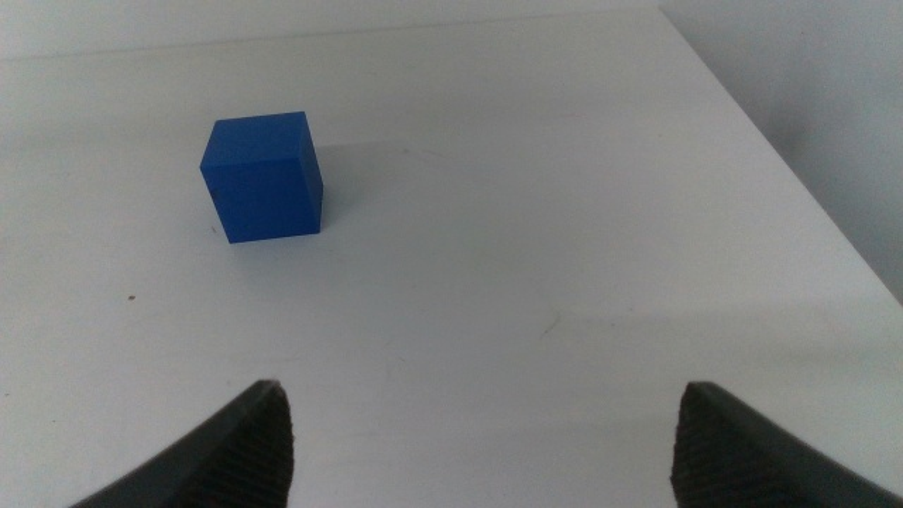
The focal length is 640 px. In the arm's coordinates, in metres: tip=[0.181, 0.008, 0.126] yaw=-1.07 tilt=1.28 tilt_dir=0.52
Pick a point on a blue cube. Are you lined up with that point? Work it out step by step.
Blue cube: pixel (258, 164)
Where the gripper would land if it went straight down: below the picture
Offset right in the picture ≈ -0.113 m
Offset up in the picture ≈ 0.222 m
Picture right, in the arm's axes = (cos(yaw), sin(yaw)) = (cos(-1.07), sin(-1.07)) = (0.480, -0.877)
Picture up, in the arm's axes = (-sin(yaw), cos(yaw)) = (0.877, 0.480)
Move = offset right · picture right + offset up · picture up = -0.113 · (0.480, -0.877) + 0.222 · (0.877, 0.480) = (0.140, 0.206) m
Goal = tip + move = (0.181, 0.008) + (0.140, 0.206) = (0.321, 0.214) m
Length of the move = √(0.140² + 0.206²) = 0.249 m
Lined up (within 0.02 m)? 0.249 ≥ 0.02, so no
